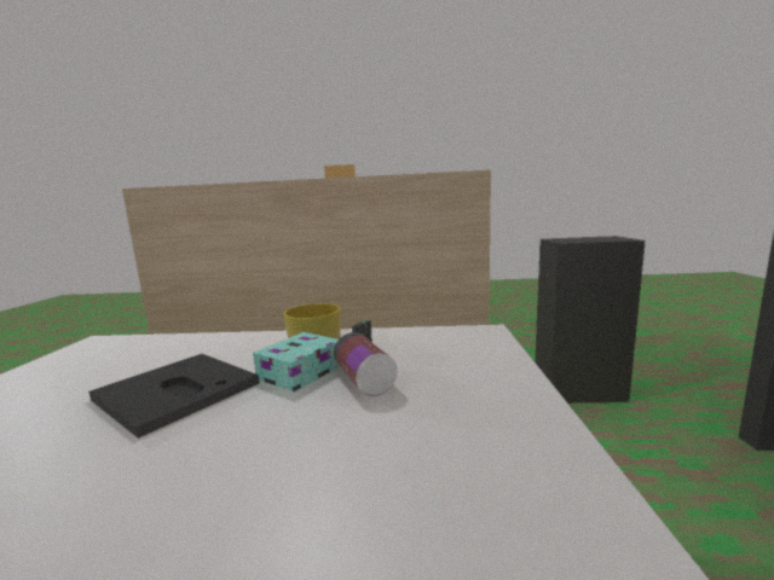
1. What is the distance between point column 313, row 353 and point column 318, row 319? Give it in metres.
~0.143 metres.
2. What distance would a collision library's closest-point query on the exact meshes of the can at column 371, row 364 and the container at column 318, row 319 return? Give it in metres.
~0.117 metres.
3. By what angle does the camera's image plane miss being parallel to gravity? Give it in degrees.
~13 deg.
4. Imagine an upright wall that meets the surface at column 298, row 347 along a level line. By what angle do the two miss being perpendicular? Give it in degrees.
~0 deg.
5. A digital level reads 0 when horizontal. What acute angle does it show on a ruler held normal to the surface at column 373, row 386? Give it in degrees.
~0 deg.
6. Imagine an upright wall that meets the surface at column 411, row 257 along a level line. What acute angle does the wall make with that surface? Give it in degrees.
~0 deg.
